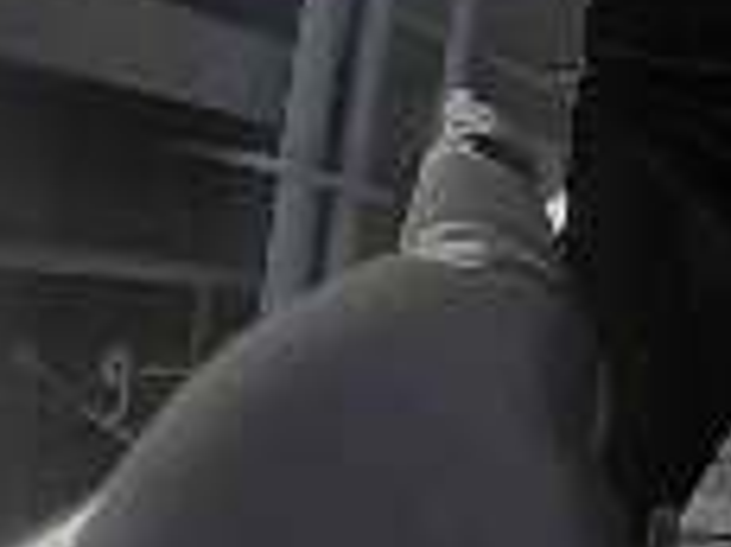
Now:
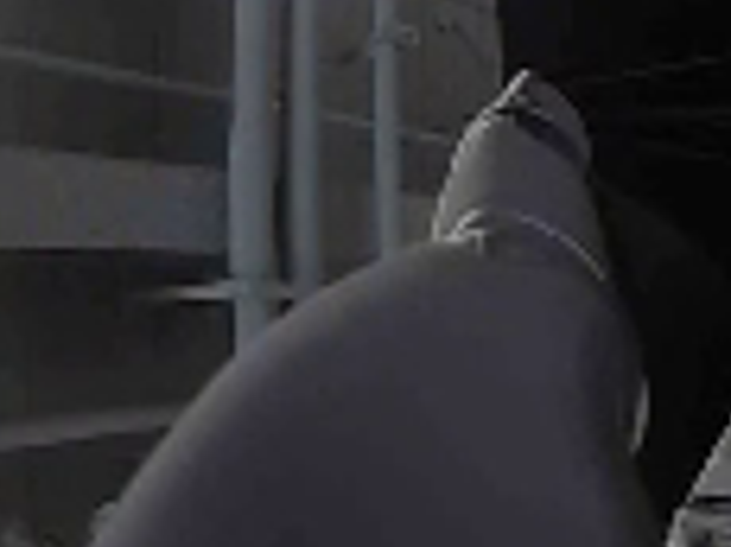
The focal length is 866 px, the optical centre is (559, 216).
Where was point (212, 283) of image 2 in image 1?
[262, 153]
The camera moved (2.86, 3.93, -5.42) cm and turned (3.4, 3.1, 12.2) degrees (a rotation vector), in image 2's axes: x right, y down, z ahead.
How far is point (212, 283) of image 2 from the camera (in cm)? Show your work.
In image 1: (262, 153)
Lens distortion: too large to triangulate
Depth ≈ 221.6 cm
